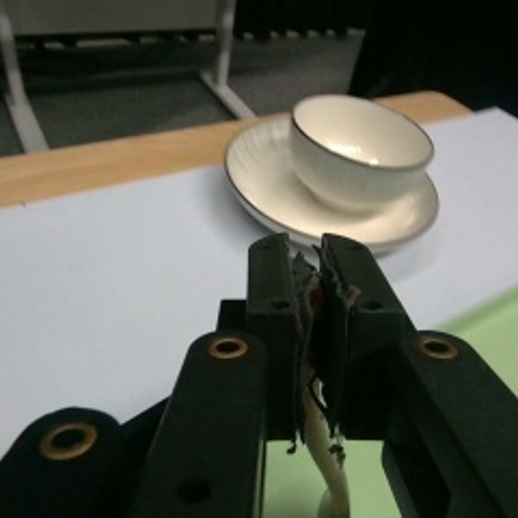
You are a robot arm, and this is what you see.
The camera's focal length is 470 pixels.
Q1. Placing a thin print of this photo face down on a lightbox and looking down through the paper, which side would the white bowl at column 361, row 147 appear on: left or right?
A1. left

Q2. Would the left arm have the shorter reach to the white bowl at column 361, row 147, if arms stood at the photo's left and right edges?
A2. no

